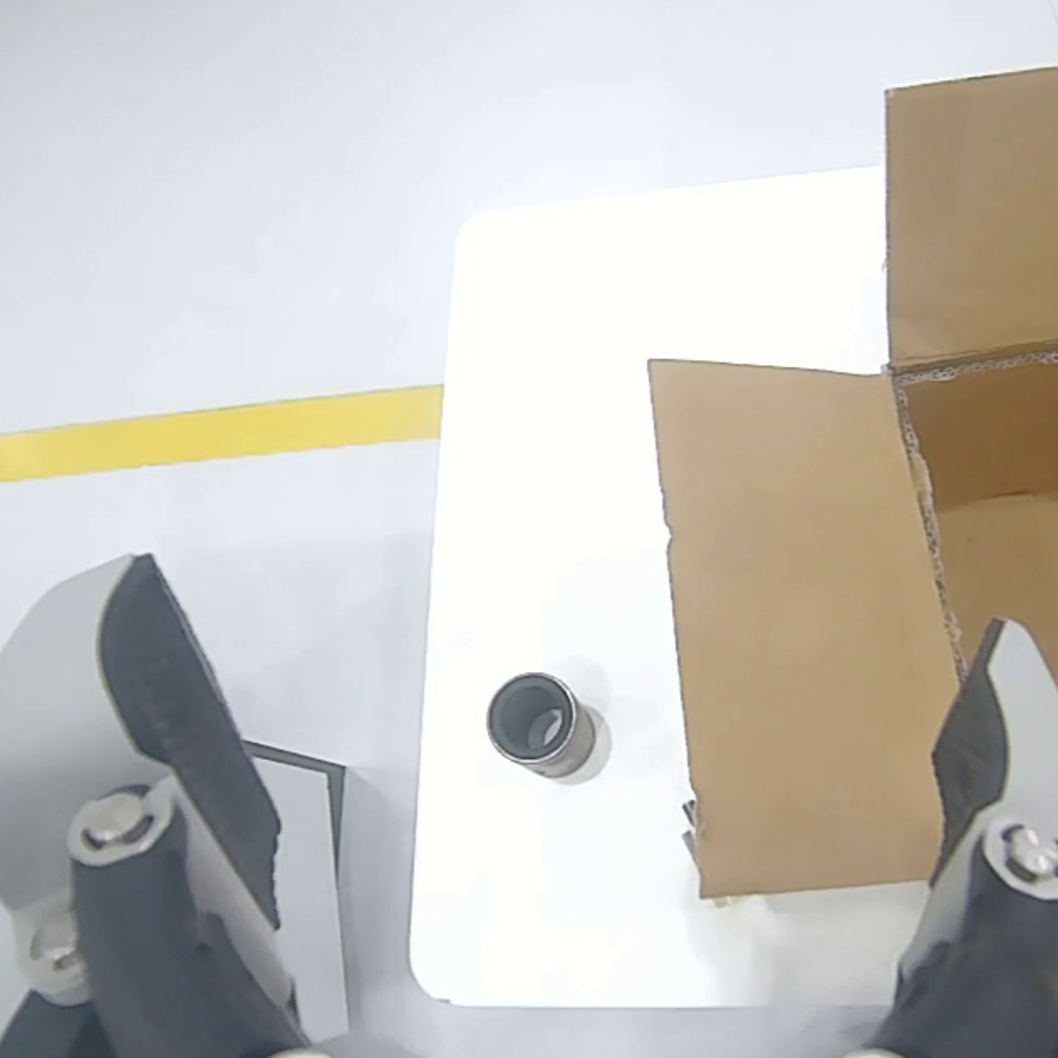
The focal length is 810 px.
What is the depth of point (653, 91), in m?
1.511
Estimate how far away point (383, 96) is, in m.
1.589
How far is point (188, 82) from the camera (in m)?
1.672
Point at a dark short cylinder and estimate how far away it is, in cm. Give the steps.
Pixel: (539, 725)
Edge pixels: (509, 760), (573, 696)
Size in pixels = √((573 - 509)² + (760 - 696)²) = 91 px
Actual size ≈ 4.9 cm
Distance = focal length · actual size / size in pixels = 810 · 4.9 / 91 = 43.6 cm
